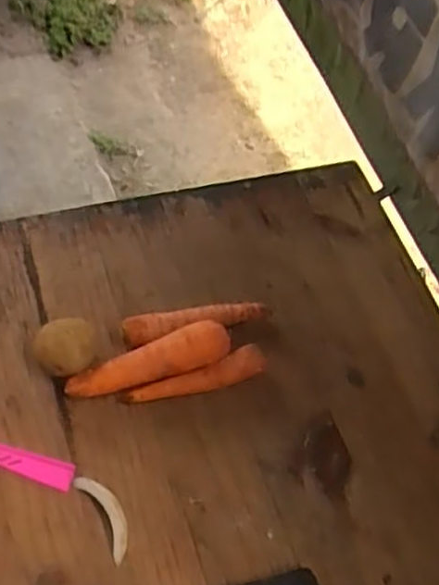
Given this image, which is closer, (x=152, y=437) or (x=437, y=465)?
(x=152, y=437)

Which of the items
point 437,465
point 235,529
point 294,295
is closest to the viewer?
point 235,529

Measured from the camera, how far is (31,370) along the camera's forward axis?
0.657m

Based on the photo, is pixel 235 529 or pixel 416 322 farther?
pixel 416 322

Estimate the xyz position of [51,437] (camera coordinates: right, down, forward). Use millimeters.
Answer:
(-160, 138, 622)

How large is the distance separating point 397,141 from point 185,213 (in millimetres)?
533

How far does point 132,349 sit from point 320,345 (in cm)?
21.2

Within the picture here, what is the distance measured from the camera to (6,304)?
69.6 centimetres

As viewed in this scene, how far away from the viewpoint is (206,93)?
2525 millimetres

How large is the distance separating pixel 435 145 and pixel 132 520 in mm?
776

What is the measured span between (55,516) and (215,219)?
40.6cm

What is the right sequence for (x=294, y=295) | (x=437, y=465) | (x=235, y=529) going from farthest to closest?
(x=294, y=295) > (x=437, y=465) > (x=235, y=529)

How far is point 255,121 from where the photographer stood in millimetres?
2426

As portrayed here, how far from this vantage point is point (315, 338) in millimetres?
758

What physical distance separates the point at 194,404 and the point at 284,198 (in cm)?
32.3

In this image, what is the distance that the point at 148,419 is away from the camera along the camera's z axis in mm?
651

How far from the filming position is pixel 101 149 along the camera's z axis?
83.90 inches

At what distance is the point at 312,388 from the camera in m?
0.719

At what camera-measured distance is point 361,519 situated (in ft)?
2.120

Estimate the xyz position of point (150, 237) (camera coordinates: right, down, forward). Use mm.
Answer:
(-81, -61, 788)

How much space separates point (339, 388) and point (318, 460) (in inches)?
3.72

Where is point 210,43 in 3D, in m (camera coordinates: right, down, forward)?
(-0.044, -0.905, 2.633)

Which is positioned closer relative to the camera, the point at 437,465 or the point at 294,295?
the point at 437,465
